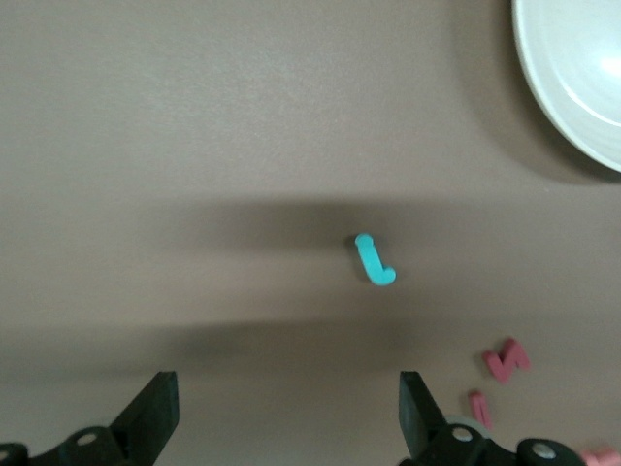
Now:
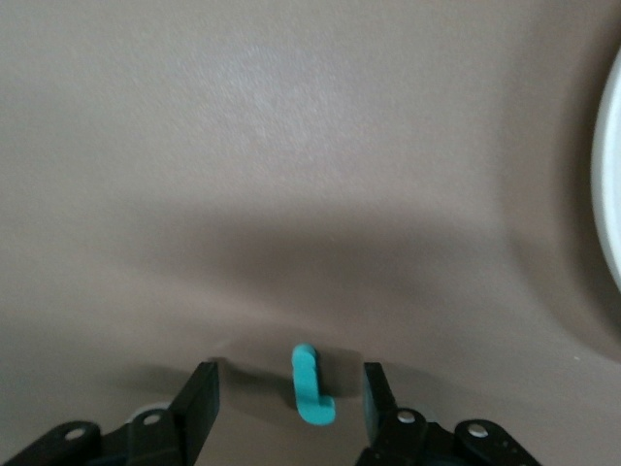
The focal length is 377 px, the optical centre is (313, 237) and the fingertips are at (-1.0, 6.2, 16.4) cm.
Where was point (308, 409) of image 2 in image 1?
[376, 275]
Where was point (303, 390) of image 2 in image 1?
[370, 264]
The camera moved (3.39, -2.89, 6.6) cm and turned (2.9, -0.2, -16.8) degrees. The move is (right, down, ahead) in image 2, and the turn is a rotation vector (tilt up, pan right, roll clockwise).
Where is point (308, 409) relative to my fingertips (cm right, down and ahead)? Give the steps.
Same point in image 1: (376, 275)
Lens distortion: small
Without the rotation = (376, 275) rotated by (-2.9, 0.2, 16.8) degrees = (361, 311)
Disparity in y = 311 - 409 = -98 px
Pixels from centre = 311 - 237 = 74 px
Depth = (focal length * move down - pixels from centre * move ahead) / disparity = (377 * (-2.89) - 74 * 6.6) / (-98) = (-1089.53 - 488.4) / (-98) = -1577.93 / (-98) = 16.1 cm
Right of the camera = (x - centre x) * depth / focal length = (308 - 313) * 16.1 / 377 = -0.2 cm
Down from the camera = (y - centre y) * depth / focal length = (409 - 237) * 16.1 / 377 = 7.3 cm
From the fingertips = (right, down, depth) - fingertips = (-0.2, 7.3, 16.1) - (-1.0, 6.2, 16.4) = (0.8, 1.1, -0.3) cm
Is that point where the fingertips would close? maybe
